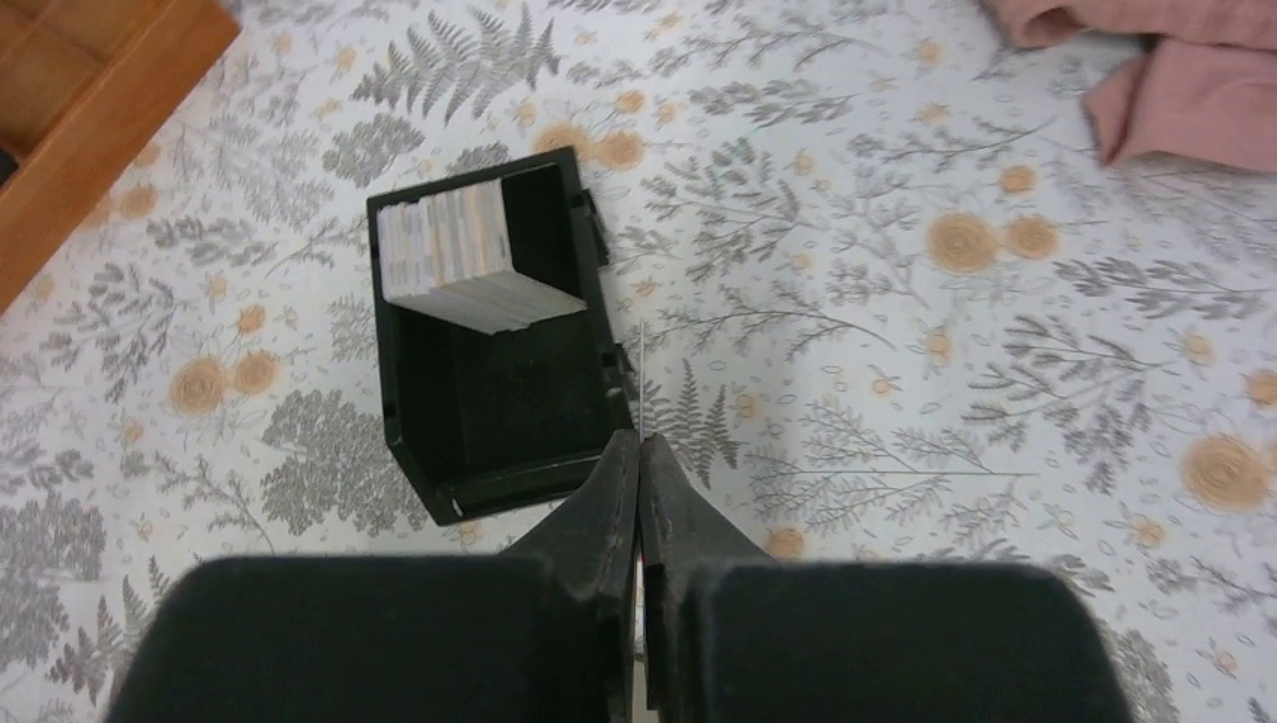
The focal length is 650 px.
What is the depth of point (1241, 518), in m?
0.333
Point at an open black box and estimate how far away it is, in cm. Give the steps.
Location: (497, 482)
Opposite edges: (458, 175), (531, 504)
Size in the image = √((531 - 458)² + (504 - 175)²) = 337 px
Real size ≈ 18.2 cm
Distance = focal length · real size / size in the image = 650 · 18.2 / 337 = 35.1 cm
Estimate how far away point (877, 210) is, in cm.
40.1
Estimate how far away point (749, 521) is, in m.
0.363
